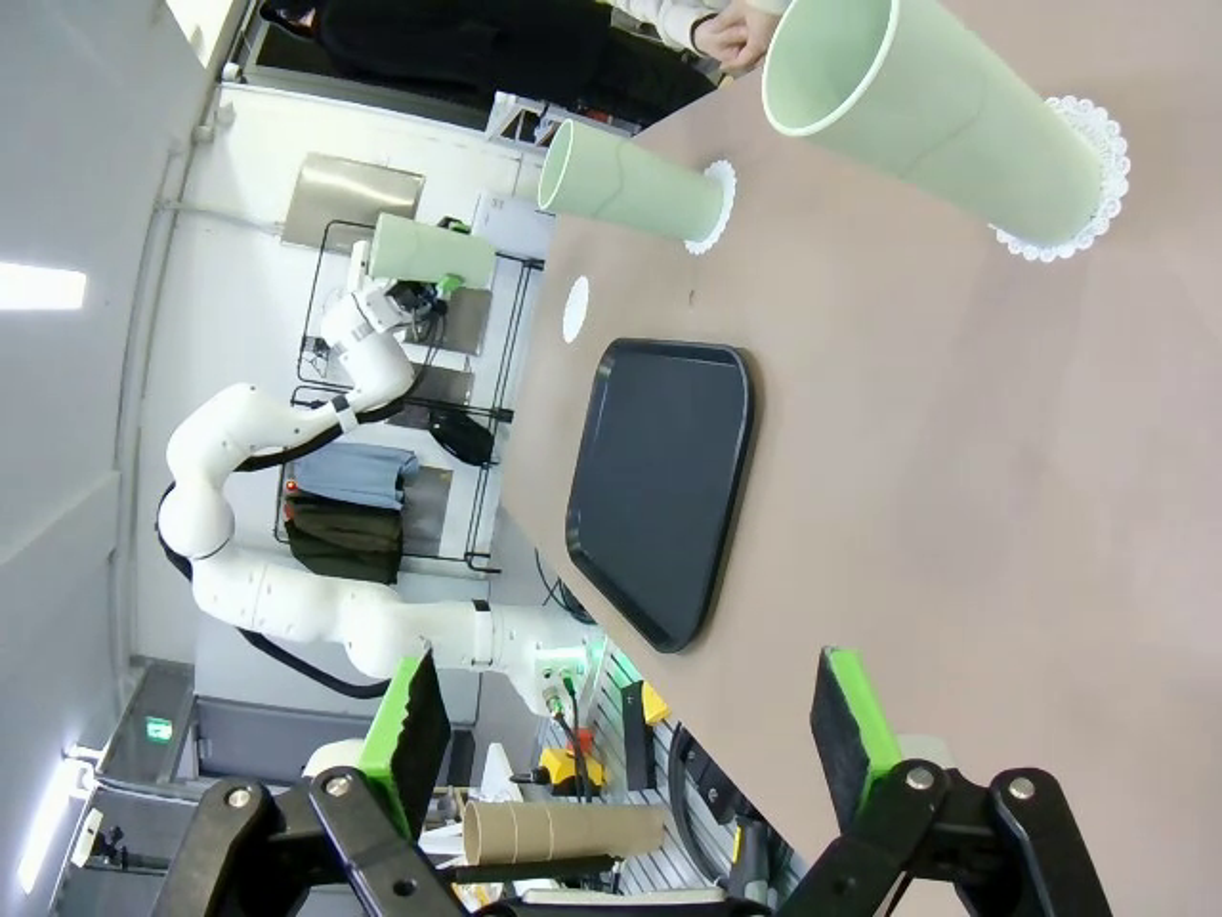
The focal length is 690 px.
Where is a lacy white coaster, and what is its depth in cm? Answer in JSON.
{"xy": [1083, 115], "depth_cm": 26.2}
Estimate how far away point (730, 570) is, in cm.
52.1
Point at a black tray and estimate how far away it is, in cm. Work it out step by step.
Pixel: (673, 405)
Endpoints: (628, 618), (686, 343)
Span in the image = sqrt((686 - 628)^2 + (618 - 343)^2) = 281 px
Actual span ≈ 26.4 cm
Depth = focal length * actual span / span in the image = 690 * 26.4 / 281 = 64.8 cm
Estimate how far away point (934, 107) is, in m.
0.208
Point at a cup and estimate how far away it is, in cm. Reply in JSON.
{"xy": [888, 85], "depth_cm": 20.0}
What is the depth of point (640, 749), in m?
0.883
